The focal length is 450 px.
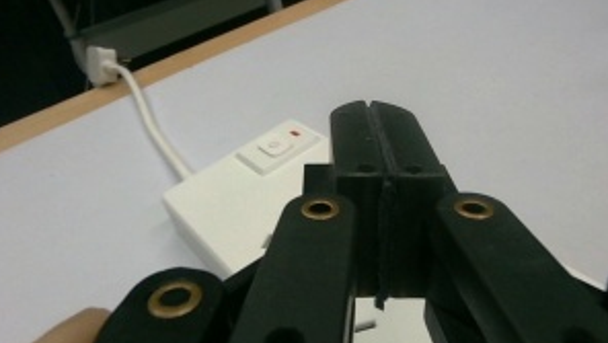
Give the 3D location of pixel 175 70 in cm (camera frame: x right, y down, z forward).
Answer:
(-13.2, -10.5, 47.3)

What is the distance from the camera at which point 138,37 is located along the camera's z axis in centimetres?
174.1

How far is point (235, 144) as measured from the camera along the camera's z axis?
304 millimetres

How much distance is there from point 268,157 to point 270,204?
0.04m

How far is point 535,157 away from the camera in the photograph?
232 mm

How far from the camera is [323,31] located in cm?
43.0

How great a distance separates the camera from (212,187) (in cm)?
23.0

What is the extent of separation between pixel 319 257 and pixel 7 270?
247 millimetres

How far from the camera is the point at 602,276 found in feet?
0.56

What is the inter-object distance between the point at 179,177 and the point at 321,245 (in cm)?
23.0

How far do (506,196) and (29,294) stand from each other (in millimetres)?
242

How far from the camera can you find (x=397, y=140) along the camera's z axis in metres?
0.10

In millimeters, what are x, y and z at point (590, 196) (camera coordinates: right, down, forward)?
(137, 12, 203)

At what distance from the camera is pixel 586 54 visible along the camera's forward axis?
30.4cm

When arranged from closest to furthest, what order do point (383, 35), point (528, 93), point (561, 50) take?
point (528, 93), point (561, 50), point (383, 35)

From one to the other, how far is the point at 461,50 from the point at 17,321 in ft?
1.09

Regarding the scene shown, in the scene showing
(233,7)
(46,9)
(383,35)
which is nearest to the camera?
(383,35)

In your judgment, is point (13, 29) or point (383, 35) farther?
point (13, 29)

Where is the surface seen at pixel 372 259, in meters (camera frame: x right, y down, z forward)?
(0.014, 0.018, 0.089)

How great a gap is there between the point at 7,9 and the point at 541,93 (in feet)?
6.19

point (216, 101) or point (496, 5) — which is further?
point (496, 5)

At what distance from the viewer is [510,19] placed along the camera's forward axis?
372 mm
